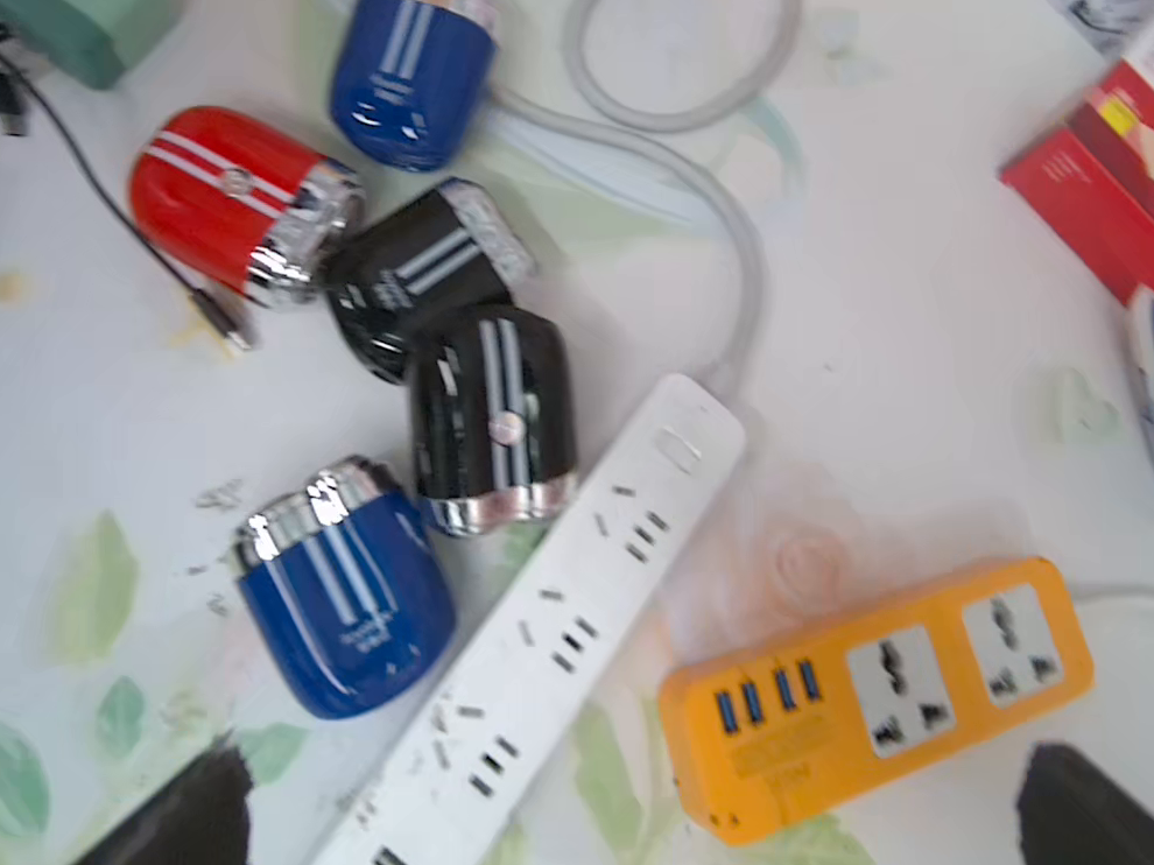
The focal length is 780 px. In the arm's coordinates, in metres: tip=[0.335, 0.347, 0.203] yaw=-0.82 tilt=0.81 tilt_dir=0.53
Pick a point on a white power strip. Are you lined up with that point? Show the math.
White power strip: pixel (527, 670)
Where the gripper would land if it went straight down: (521, 677)
Offset right in the image ≈ 0.001 m
Offset up in the image ≈ 0.001 m
Image right, in the arm's axes = (cos(yaw), sin(yaw)) = (cos(-0.82), sin(-0.82)) = (0.682, -0.731)
Image up, in the arm's axes = (-sin(yaw), cos(yaw)) = (0.731, 0.682)
Move = offset right × image right + offset up × image up = 0.001 × (0.682, -0.731) + 0.001 × (0.731, 0.682) = (0.001, 0.000) m
New position = tip + move = (0.335, 0.347) + (0.001, 0.000) = (0.336, 0.347) m
Length of the move = √(0.001² + 0.000²) = 0.001 m
Lined up (within 0.02 m)? 0.001 < 0.02, so yes
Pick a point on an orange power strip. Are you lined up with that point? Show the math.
Orange power strip: pixel (878, 688)
Where the gripper would land if it went straight down: (521, 677)
Offset right in the image ≈ 0.123 m
Offset up in the image ≈ -0.004 m
Image right, in the arm's axes = (cos(yaw), sin(yaw)) = (cos(-0.82), sin(-0.82)) = (0.682, -0.731)
Image up, in the arm's axes = (-sin(yaw), cos(yaw)) = (0.731, 0.682)
Move = offset right × image right + offset up × image up = 0.123 × (0.682, -0.731) + (-0.004) × (0.731, 0.682) = (0.081, -0.093) m
New position = tip + move = (0.335, 0.347) + (0.081, -0.093) = (0.416, 0.254) m
Length of the move = √(0.081² + (-0.093)²) = 0.123 m
Lined up (within 0.02 m)? 0.123 ≥ 0.02, so no
